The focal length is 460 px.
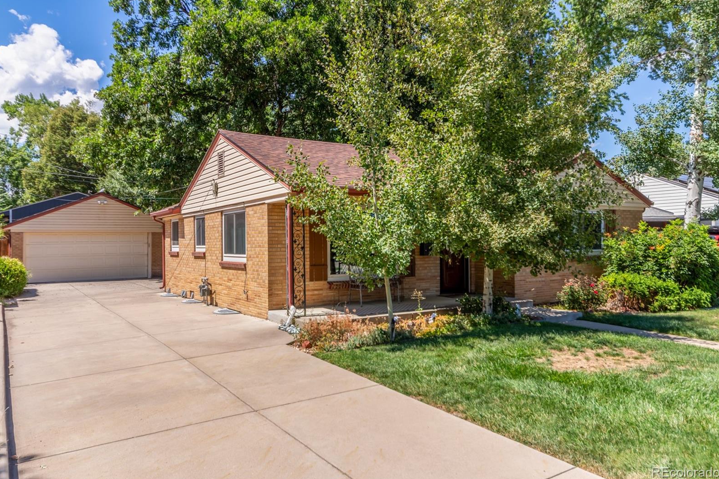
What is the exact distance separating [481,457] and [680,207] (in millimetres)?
28290

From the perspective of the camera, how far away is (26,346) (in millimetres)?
8042

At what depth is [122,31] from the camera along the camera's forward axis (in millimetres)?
21917

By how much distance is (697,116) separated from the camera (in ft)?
48.9

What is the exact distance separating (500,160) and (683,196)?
23.6 meters

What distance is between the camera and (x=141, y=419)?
468cm

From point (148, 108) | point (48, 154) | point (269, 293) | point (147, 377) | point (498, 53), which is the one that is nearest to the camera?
point (147, 377)

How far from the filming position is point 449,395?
16.9ft

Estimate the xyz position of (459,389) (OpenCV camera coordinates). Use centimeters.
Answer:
(115, 172, 530)

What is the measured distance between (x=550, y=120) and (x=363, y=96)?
3.55 m

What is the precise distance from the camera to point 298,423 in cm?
452

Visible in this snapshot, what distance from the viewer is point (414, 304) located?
11.2m

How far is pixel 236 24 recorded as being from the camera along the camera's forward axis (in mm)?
18684

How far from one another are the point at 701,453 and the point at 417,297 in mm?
7969

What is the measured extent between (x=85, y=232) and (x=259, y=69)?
1281 centimetres

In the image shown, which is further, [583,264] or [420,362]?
[583,264]

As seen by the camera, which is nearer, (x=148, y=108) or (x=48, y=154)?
(x=148, y=108)

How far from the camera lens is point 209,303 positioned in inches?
527

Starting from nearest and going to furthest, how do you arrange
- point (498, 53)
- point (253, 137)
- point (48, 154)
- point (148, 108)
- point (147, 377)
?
point (147, 377), point (498, 53), point (253, 137), point (148, 108), point (48, 154)

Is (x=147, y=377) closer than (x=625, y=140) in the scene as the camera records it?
Yes

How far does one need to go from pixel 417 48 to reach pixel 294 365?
718 cm

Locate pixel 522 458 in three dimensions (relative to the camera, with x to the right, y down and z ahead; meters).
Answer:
(1.31, 1.75, 3.71)

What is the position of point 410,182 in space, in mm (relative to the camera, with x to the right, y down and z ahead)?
(827, -926, 7477)
